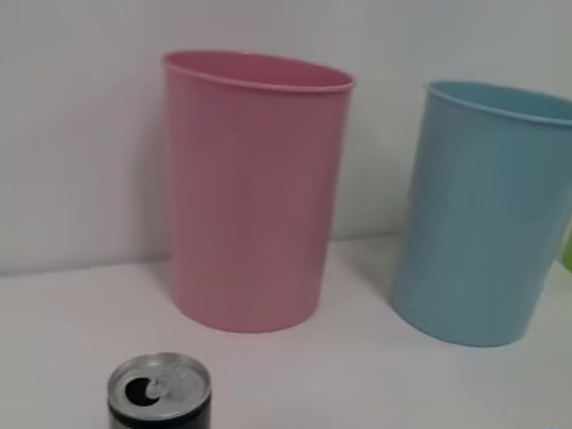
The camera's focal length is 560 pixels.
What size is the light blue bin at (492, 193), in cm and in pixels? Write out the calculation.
Real size ≈ 26.6 cm
Opposite edges: (469, 344), (520, 90)
Apparent size = √((520 − 469)² + (344 − 90)²) = 259 px
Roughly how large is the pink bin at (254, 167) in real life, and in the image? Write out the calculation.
Real size ≈ 27.0 cm
Opposite edges: (240, 331), (260, 55)
Apparent size = √((260 − 240)² + (331 − 55)²) = 277 px
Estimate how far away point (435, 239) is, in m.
0.52
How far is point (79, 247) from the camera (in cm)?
58.2
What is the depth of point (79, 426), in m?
0.40
